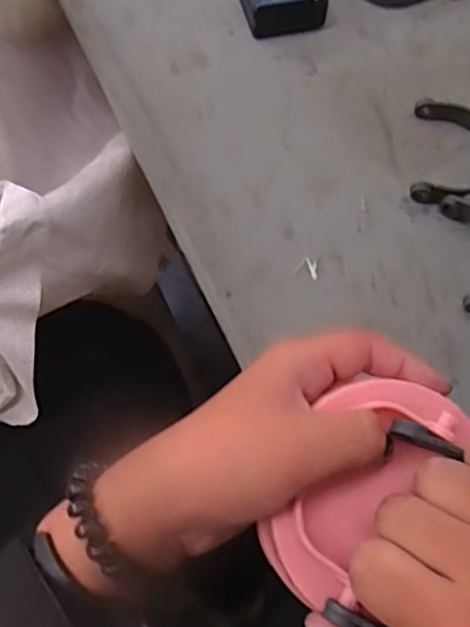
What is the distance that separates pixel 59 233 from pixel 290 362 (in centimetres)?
20.3

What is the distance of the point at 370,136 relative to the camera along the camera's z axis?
38.5cm

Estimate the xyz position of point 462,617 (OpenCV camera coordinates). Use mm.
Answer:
(69, 92, 178)

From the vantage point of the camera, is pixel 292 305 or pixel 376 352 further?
pixel 292 305

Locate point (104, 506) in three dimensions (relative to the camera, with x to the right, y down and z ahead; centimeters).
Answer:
(-4.7, 6.9, 21.3)

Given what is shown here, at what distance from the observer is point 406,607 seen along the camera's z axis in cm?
18.6

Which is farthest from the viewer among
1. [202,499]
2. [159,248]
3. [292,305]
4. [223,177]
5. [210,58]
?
[159,248]

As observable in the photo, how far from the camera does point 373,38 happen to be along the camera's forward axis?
42.3 centimetres

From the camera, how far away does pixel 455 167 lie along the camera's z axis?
0.379 m

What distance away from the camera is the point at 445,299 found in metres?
0.336

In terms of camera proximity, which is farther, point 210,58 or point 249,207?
point 210,58

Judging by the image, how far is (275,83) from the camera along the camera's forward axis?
1.323 ft

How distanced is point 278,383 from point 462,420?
75mm

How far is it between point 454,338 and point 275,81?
21.3 centimetres

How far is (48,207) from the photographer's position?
361 mm

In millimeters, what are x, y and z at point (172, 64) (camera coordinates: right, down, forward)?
(-44, -174, 409)

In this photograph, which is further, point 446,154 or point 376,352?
point 446,154

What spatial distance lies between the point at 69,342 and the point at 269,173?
1.625 feet

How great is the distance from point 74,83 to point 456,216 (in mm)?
347

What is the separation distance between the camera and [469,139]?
0.387 meters

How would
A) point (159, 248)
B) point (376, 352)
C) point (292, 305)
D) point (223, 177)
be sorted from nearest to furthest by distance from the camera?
point (376, 352)
point (292, 305)
point (223, 177)
point (159, 248)

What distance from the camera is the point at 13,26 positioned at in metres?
0.444

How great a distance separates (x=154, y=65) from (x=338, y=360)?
27.0 centimetres
